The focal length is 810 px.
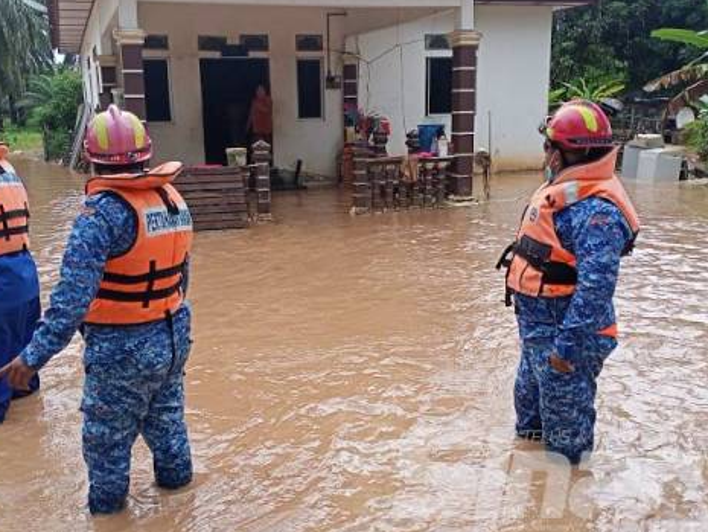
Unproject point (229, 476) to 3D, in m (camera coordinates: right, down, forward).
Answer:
(-0.60, 1.02, 3.85)

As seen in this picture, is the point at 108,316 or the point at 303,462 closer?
the point at 108,316

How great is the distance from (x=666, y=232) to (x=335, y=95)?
23.6 feet

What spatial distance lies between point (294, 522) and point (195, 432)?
3.69 feet

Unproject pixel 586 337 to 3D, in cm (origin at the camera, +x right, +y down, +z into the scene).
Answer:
(97, 30, 343)

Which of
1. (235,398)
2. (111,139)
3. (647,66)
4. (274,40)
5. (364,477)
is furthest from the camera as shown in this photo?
(647,66)

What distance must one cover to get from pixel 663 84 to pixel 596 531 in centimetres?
1627

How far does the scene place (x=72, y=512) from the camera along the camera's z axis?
350cm

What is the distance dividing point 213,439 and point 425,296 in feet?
10.7

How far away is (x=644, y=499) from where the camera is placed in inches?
142

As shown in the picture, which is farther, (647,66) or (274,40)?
(647,66)

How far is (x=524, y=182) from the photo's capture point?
1603 centimetres

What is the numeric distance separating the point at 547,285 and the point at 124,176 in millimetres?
1868

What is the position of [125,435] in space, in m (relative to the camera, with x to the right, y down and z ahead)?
(-0.95, 0.70, 3.29)

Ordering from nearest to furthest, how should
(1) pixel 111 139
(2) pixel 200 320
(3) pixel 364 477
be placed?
1. (1) pixel 111 139
2. (3) pixel 364 477
3. (2) pixel 200 320

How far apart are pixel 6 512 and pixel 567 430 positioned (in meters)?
2.58

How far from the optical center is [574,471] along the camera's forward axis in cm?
384

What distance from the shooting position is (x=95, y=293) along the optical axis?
9.90 ft

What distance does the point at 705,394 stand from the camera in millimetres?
4819

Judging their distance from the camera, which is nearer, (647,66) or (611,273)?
(611,273)

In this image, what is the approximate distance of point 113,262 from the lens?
3.11 metres

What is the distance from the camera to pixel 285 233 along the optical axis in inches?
400

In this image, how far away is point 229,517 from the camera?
137 inches
